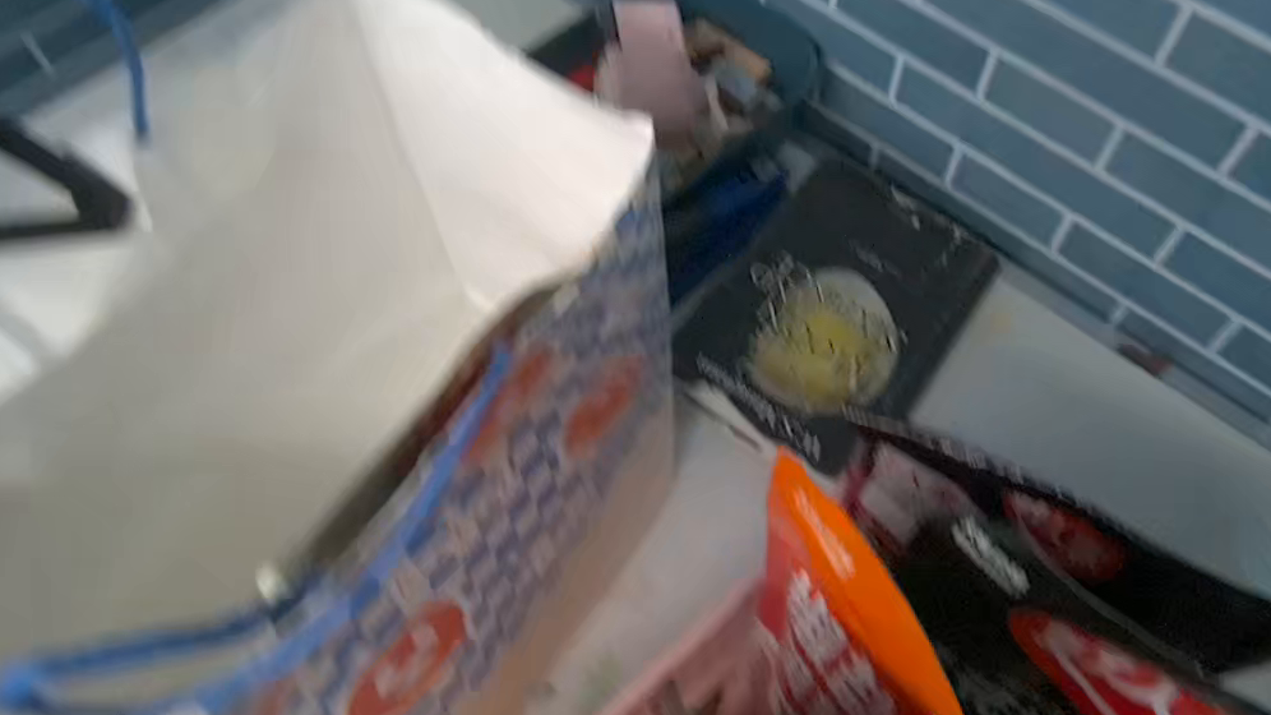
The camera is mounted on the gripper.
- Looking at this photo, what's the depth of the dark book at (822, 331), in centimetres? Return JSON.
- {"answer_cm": 58.6}
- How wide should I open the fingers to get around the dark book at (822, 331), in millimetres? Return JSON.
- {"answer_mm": 150}
